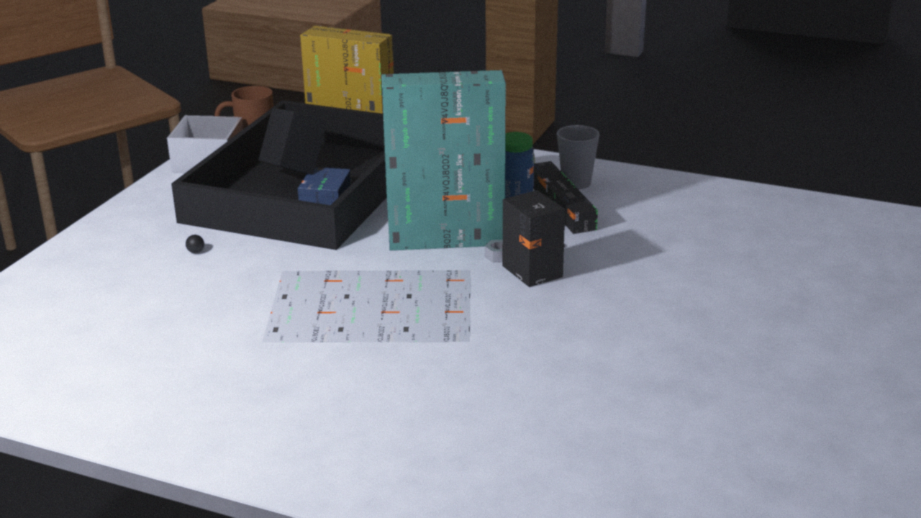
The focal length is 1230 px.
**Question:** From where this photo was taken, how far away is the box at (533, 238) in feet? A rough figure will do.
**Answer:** 6 ft

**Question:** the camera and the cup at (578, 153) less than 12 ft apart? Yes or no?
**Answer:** yes

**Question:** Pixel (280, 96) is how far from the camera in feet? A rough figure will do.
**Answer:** 15 ft

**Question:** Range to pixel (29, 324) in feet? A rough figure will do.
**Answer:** 6 ft

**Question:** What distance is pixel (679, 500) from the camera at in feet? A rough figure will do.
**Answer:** 5 ft

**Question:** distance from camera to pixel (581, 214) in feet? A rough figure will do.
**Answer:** 7 ft

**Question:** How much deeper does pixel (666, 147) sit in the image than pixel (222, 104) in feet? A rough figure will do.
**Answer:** 6 ft

